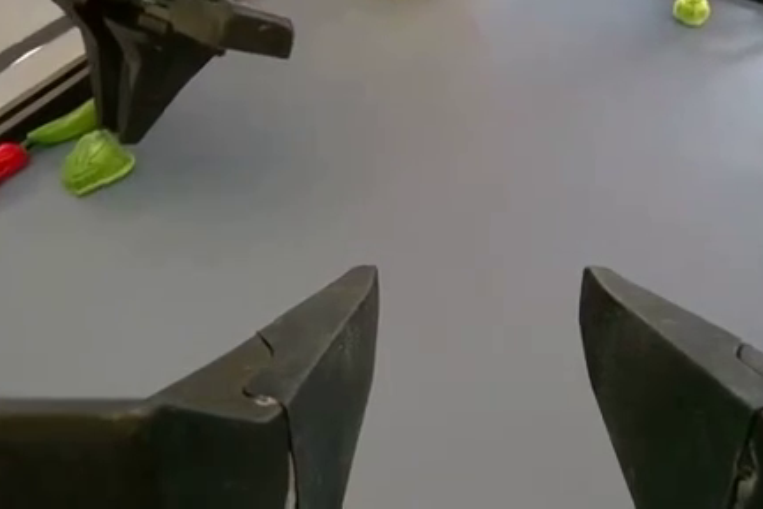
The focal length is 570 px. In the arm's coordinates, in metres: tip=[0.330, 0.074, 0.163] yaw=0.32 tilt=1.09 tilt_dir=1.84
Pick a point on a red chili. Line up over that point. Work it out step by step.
Red chili: at (4, 161)
Spot straight below the gripper: below the picture
Offset right in the picture ≈ -0.233 m
Offset up in the picture ≈ 0.170 m
Picture right, in the arm's axes = (cos(yaw), sin(yaw)) = (cos(0.32), sin(0.32)) = (0.949, 0.315)
Picture up, in the arm's axes = (-sin(yaw), cos(yaw)) = (-0.315, 0.949)
Move = offset right · picture right + offset up · picture up = -0.233 · (0.949, 0.315) + 0.170 · (-0.315, 0.949) = (-0.275, 0.088) m
New position = tip + move = (0.330, 0.074) + (-0.275, 0.088) = (0.055, 0.162) m
Distance to move = √((-0.275)² + 0.088²) = 0.289 m
Lined up already (within 0.02 m)? 0.289 ≥ 0.02, so no
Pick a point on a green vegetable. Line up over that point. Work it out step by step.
Green vegetable: at (98, 163)
Spot straight below the gripper: below the picture
Offset right in the picture ≈ -0.182 m
Offset up in the picture ≈ 0.173 m
Picture right, in the arm's axes = (cos(yaw), sin(yaw)) = (cos(0.32), sin(0.32)) = (0.949, 0.315)
Picture up, in the arm's axes = (-sin(yaw), cos(yaw)) = (-0.315, 0.949)
Move = offset right · picture right + offset up · picture up = -0.182 · (0.949, 0.315) + 0.173 · (-0.315, 0.949) = (-0.227, 0.107) m
New position = tip + move = (0.330, 0.074) + (-0.227, 0.107) = (0.103, 0.181) m
Distance to move = √((-0.227)² + 0.107²) = 0.251 m
Lined up already (within 0.02 m)? 0.251 ≥ 0.02, so no
